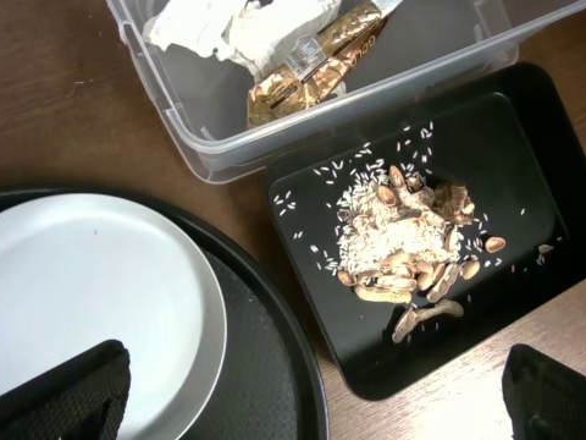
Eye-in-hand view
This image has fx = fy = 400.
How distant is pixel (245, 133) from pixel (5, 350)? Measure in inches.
My estimate is 8.6 in.
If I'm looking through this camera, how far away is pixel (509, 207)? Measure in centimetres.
About 34.8 cm.
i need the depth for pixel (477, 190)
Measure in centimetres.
Somewhere near 34.4 cm.
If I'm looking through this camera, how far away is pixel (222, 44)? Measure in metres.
About 0.303 m from the camera.
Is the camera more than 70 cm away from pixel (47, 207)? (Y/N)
N
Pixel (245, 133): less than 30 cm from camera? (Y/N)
Y
